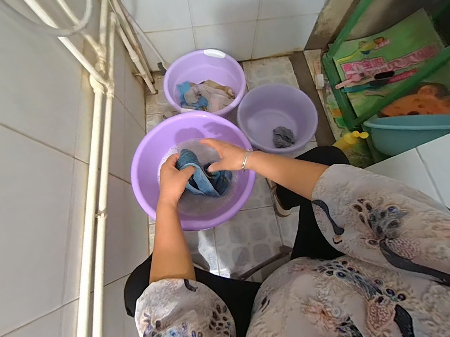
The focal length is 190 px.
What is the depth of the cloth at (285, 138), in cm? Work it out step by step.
Endpoints: (272, 138), (295, 138)
True size ≈ 11.3 cm
Size in the image = 295 - 272 = 23 px
Distance = focal length * true size / size in the image = 190 * 11.3 / 23 = 93.3 cm
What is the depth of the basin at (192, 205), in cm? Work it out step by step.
Endpoints: (130, 174), (255, 174)
True size ≈ 41.5 cm
Size in the image = 255 - 130 = 125 px
Distance = focal length * true size / size in the image = 190 * 41.5 / 125 = 63.1 cm
